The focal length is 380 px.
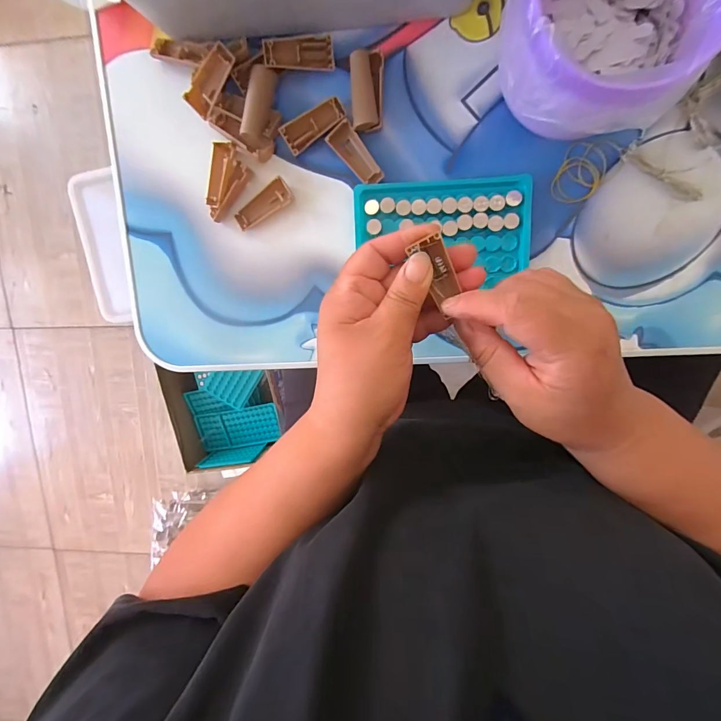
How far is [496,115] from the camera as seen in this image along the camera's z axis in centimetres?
27.9

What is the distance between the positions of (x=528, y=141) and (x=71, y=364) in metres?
1.049

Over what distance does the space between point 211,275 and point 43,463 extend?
101.6 cm

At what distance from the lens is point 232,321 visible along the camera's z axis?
324mm

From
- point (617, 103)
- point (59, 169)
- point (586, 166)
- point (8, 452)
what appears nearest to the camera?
point (617, 103)

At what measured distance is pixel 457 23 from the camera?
27.4 centimetres

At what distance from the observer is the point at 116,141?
30.6 centimetres

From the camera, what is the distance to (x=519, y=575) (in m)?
0.184

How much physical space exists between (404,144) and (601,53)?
0.128 m

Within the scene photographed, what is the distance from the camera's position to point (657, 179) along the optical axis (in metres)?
0.271

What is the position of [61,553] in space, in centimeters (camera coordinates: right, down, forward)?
(-82.9, 53.6, 104.7)

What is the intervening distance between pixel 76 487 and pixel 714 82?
1321mm

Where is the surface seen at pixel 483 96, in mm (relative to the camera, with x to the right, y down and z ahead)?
(91, -195, 280)

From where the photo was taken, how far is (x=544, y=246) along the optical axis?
0.289m

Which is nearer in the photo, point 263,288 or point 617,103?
point 617,103

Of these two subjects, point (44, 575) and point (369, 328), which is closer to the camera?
point (369, 328)

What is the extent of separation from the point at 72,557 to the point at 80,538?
79mm

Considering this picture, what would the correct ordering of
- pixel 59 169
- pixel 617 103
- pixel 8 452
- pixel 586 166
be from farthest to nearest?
pixel 8 452 → pixel 59 169 → pixel 586 166 → pixel 617 103

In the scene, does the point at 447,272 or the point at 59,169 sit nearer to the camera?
the point at 447,272

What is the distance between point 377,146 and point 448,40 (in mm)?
88

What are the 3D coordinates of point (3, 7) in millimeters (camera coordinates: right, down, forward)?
(-745, -735, 788)

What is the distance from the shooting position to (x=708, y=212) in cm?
27.5

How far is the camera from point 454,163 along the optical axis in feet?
0.939
